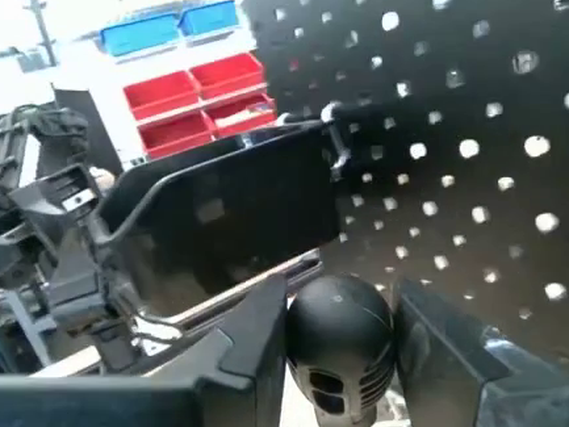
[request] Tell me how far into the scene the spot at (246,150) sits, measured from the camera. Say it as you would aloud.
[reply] One hundred eighty-five millimetres.
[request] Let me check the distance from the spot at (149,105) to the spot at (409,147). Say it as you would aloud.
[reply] Three thousand three hundred twenty-three millimetres.
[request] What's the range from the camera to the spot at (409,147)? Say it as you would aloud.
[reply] One hundred seventy-five millimetres.
